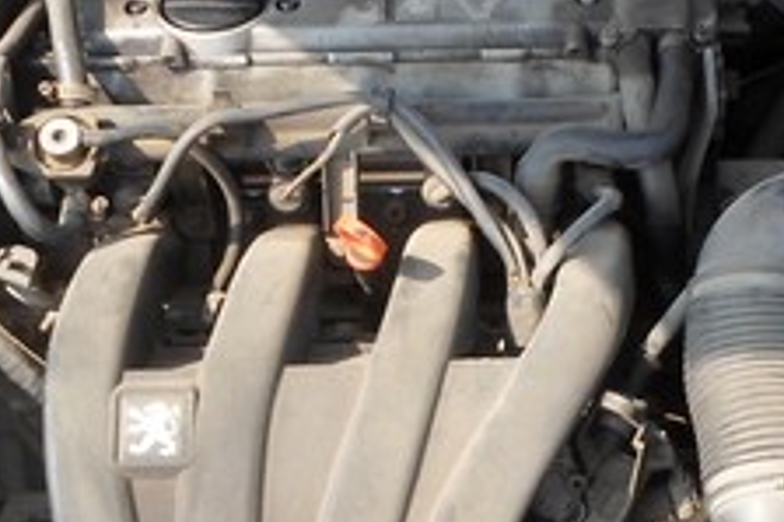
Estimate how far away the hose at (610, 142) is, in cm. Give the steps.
Opposite edges: (523, 194), (698, 55)
True size ≈ 13.1 cm
Apparent size = √((698 - 523)² + (194 - 55)²) = 223 px
Focal length ≈ 1650 px
Distance from the camera = focal length · true size / apparent size = 1650 · 13.1 / 223 = 96.9 cm
